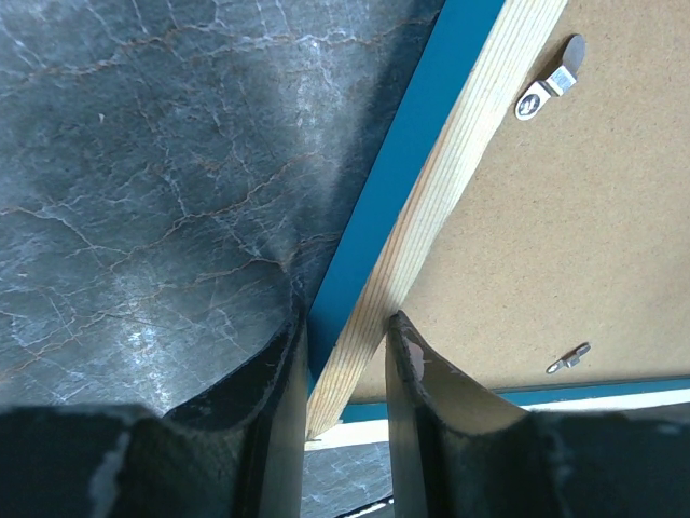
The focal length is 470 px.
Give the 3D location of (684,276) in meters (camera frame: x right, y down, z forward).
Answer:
(0.156, 0.008, 0.210)

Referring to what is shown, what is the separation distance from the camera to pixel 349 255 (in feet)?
0.43

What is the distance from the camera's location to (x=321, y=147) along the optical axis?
0.12m

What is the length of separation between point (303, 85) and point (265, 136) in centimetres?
1.4

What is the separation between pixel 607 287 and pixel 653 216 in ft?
0.11

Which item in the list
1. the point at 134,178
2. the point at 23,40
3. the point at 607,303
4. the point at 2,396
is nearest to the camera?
the point at 23,40

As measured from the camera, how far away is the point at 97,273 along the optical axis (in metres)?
0.12

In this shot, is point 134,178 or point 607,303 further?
point 607,303

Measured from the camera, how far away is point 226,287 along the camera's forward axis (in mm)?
132

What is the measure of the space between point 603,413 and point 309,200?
0.324ft

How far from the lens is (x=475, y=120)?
0.11 m

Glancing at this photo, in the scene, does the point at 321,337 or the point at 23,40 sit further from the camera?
the point at 321,337

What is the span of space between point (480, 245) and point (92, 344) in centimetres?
11.8

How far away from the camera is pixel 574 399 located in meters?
0.23

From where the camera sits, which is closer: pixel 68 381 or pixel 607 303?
pixel 68 381

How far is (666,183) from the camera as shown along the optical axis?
0.16m

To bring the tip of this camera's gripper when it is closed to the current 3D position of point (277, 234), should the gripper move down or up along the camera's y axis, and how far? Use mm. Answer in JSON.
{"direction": "up", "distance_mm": 26}

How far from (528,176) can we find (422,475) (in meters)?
0.10

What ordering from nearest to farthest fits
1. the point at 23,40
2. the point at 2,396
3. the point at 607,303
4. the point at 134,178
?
1. the point at 23,40
2. the point at 134,178
3. the point at 2,396
4. the point at 607,303

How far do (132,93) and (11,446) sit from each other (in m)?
0.08

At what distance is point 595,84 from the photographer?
125 millimetres

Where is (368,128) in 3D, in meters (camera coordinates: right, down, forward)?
(0.006, -0.033, 0.117)

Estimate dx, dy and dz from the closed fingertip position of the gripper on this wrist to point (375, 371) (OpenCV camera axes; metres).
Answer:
(0.011, 0.023, 0.024)

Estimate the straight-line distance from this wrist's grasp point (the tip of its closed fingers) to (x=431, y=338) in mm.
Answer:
41

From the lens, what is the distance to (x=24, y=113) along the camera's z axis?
0.09 metres

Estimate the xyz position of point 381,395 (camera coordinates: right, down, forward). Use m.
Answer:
(0.014, 0.053, 0.182)

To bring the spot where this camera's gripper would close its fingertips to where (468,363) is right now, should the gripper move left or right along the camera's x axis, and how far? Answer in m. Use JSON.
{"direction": "right", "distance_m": 0.050}
